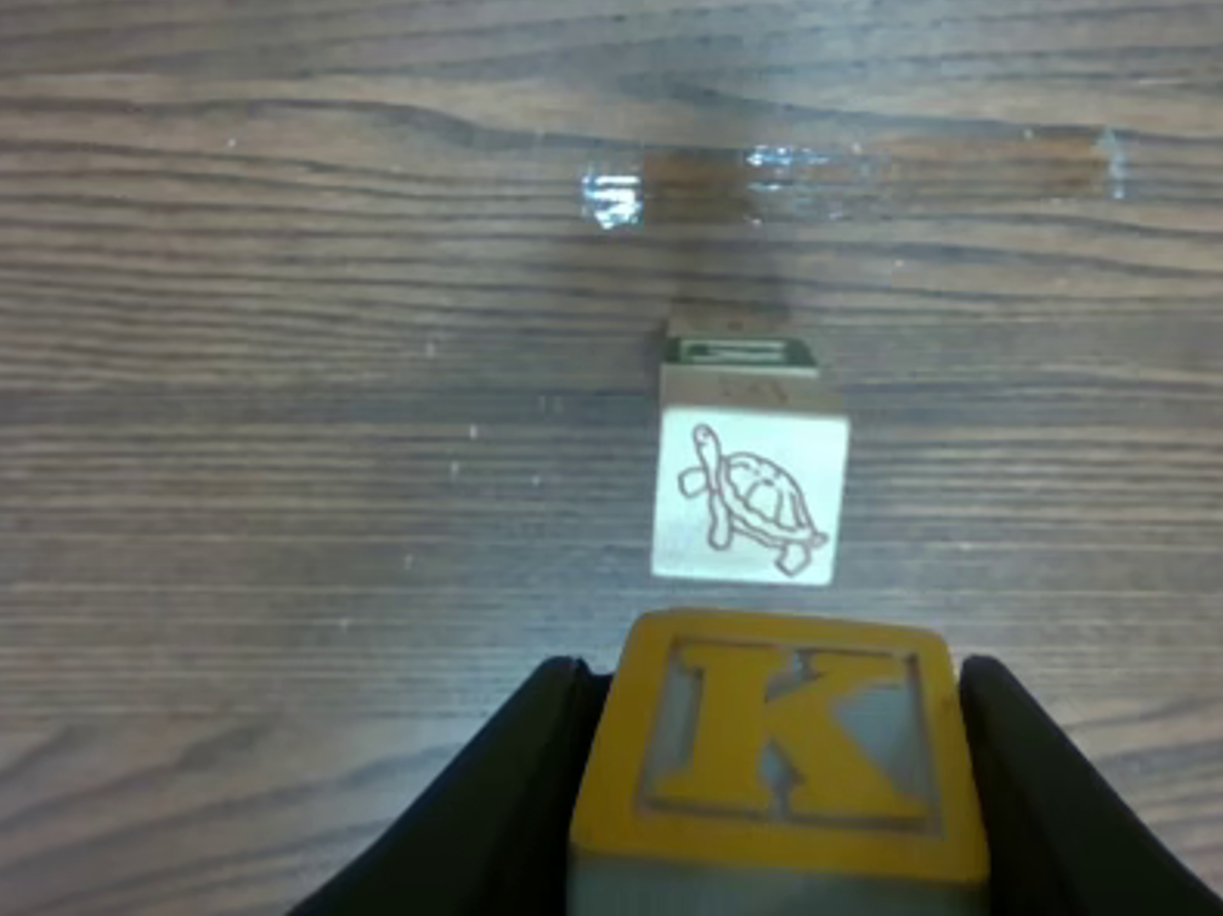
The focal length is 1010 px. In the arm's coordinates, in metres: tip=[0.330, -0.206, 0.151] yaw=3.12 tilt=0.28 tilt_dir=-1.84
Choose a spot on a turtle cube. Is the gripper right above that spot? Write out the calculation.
Turtle cube: at (753, 416)
Spot straight below the gripper: (736, 716)
Error right in the image ≈ 0.007 m
Error up in the image ≈ 0.013 m
Image right, in the arm's axes = (cos(yaw), sin(yaw)) = (cos(3.12), sin(3.12)) = (-1.000, 0.022)
Image up, in the arm's axes = (-sin(yaw), cos(yaw)) = (-0.022, -1.000)
Move = error right × image right + error up × image up = 0.007 × (-1.000, 0.022) + 0.013 × (-0.022, -1.000) = (-0.007, -0.013) m
Goal = tip + move = (0.330, -0.206) + (-0.007, -0.013) = (0.323, -0.219) m
Length of the move = √((-0.007)² + (-0.013)²) = 0.015 m
Lined up (within 0.02 m)? 0.015 < 0.02, so yes
